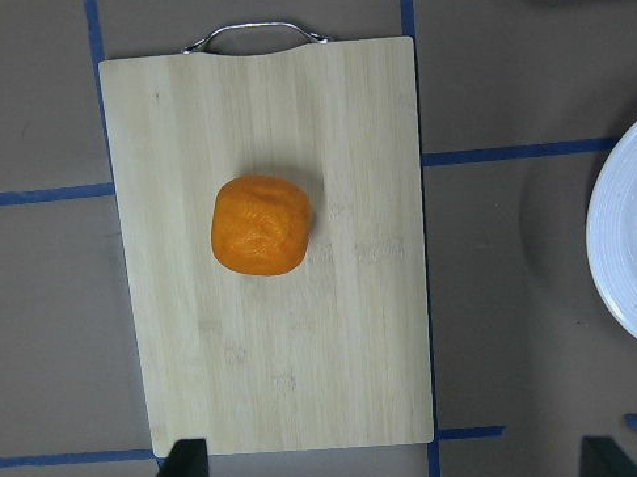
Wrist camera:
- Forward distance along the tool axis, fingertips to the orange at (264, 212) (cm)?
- About 26.6 cm.
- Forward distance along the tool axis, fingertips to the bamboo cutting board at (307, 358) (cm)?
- About 33.4 cm.
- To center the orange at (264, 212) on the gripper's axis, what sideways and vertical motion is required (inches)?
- Left 2.6 in, then up 1.8 in.
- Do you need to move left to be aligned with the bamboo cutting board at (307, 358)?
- Yes.
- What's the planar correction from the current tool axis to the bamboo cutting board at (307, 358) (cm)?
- Left 4.1 cm, then down 8.0 cm.
